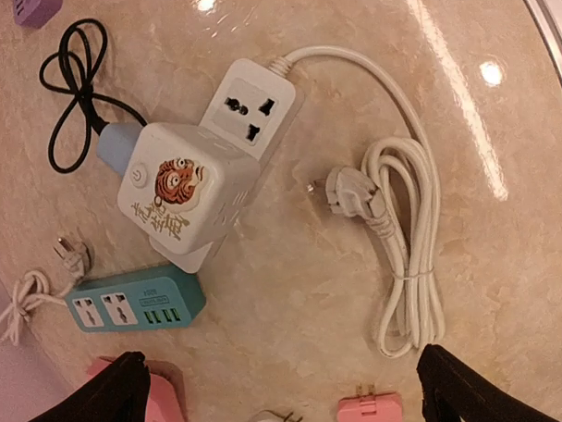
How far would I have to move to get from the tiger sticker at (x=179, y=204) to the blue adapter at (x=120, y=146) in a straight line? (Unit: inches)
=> 2.7 inches.
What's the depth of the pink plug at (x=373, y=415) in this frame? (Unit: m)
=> 0.271 meters.
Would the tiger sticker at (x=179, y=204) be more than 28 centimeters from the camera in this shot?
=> No.
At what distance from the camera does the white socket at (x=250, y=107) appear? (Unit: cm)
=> 20.1 centimeters.
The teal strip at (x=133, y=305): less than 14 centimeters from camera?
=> No.
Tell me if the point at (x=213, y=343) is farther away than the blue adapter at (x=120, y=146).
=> Yes.
